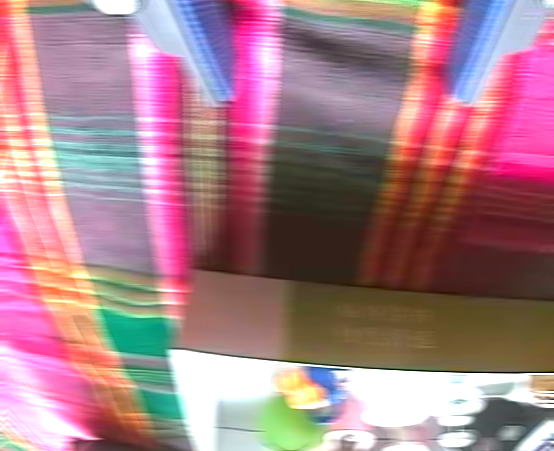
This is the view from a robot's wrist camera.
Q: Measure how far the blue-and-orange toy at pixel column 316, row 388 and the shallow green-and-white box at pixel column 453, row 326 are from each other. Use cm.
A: About 7.0 cm
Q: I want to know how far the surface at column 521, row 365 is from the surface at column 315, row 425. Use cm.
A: About 10.9 cm
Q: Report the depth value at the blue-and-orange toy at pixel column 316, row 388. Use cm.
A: About 20.2 cm
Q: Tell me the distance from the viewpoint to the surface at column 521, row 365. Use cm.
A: About 15.0 cm
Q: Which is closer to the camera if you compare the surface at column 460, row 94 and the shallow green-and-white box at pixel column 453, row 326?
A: The surface at column 460, row 94
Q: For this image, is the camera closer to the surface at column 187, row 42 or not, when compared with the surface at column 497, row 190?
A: Yes
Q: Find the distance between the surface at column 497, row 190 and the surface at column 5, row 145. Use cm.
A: About 16.6 cm
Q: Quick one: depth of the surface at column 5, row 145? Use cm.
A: About 14.9 cm
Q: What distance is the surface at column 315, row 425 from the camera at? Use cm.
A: About 22.1 cm
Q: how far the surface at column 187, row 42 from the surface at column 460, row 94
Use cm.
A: About 6.4 cm
